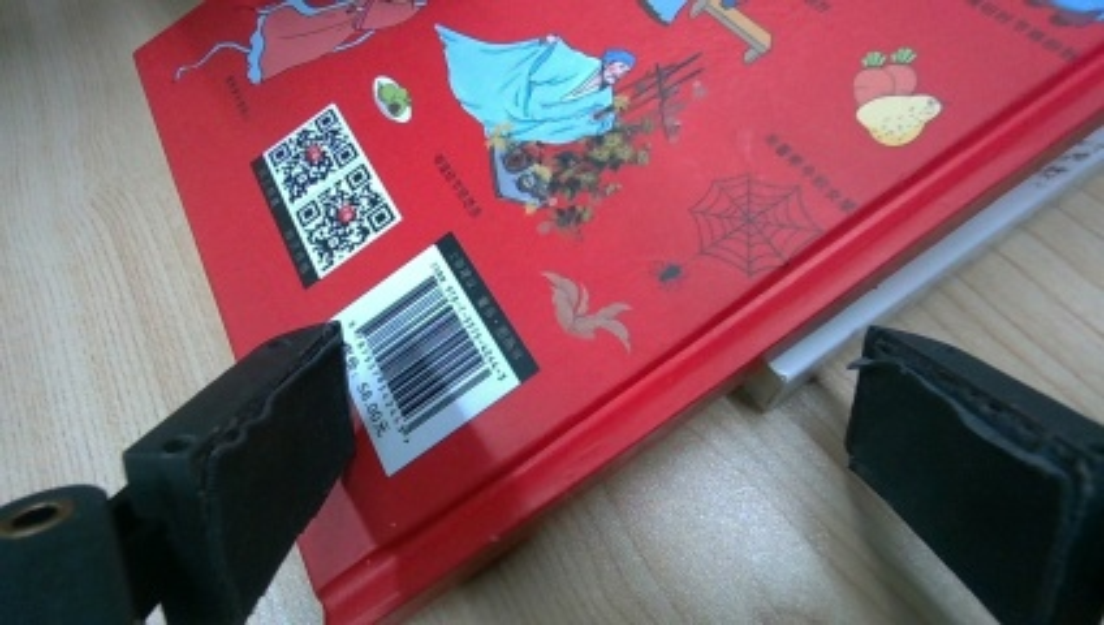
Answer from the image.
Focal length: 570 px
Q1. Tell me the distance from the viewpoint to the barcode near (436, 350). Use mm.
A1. Approx. 90mm

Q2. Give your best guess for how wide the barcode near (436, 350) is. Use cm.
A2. Approx. 1.5cm

